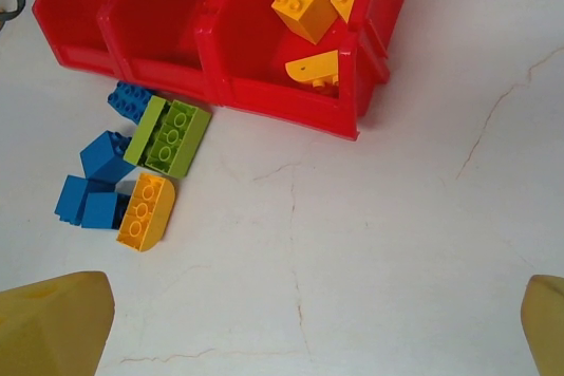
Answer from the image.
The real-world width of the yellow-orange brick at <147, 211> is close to 3.8 cm.
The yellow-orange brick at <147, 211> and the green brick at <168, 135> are 6.7 cm apart.
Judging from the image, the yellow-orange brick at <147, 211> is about 6.5 cm long.
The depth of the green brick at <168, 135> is 36.4 cm.
